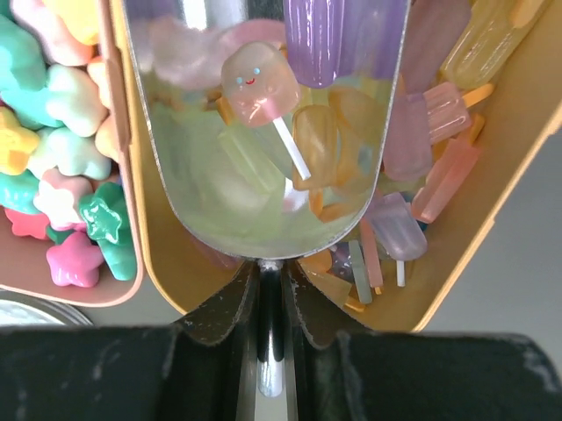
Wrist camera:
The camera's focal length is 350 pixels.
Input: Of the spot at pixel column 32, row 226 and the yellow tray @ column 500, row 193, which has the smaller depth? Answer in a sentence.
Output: Comparing the spot at pixel column 32, row 226 and the yellow tray @ column 500, row 193, the smaller distance from the camera belongs to the yellow tray @ column 500, row 193.
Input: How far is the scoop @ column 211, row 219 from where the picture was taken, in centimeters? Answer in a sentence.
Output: In this image, the depth of the scoop @ column 211, row 219 is roughly 10.2 cm.
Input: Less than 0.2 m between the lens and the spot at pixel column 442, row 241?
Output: yes
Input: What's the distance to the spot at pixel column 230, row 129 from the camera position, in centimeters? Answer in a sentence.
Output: The spot at pixel column 230, row 129 sits 9.6 cm from the camera.
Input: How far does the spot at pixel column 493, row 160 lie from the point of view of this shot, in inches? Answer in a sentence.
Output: From the lens, the spot at pixel column 493, row 160 is about 3.6 in away.
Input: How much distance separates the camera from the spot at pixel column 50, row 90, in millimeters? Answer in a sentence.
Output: The range from the camera to the spot at pixel column 50, row 90 is 112 mm.
